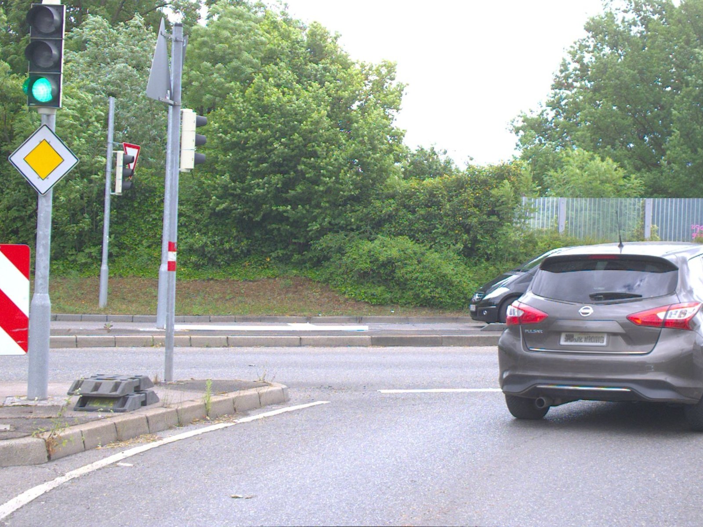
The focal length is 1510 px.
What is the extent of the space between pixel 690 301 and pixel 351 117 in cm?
2223

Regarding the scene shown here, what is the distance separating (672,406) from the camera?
11.2 metres

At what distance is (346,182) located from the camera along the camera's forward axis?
32109mm

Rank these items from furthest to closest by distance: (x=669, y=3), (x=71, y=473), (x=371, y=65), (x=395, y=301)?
1. (x=669, y=3)
2. (x=371, y=65)
3. (x=395, y=301)
4. (x=71, y=473)

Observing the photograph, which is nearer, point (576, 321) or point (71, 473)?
point (71, 473)

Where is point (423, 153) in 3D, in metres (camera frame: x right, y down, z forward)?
(1.67, -2.53, 34.98)

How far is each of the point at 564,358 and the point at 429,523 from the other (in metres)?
3.58

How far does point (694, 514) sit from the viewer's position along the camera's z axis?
857cm

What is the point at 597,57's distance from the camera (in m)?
69.2

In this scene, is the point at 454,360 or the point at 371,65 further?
the point at 371,65

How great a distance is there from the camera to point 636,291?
11.6 m

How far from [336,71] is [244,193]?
3618mm

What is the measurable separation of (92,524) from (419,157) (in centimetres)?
2705

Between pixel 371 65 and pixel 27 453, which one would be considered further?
pixel 371 65

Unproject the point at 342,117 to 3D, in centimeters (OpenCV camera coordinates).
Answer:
(-22, -327, 3399)

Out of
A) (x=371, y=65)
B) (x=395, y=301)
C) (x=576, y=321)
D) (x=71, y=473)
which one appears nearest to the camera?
(x=71, y=473)

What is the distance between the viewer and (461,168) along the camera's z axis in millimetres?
34460

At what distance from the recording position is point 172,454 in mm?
10656

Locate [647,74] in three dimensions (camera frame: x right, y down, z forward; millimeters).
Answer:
(11601, -7350, 58908)

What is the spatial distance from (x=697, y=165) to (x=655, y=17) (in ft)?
63.3

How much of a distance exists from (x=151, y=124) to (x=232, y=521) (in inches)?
1071

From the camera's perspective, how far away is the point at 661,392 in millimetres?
11196

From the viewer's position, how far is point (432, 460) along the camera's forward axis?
419 inches
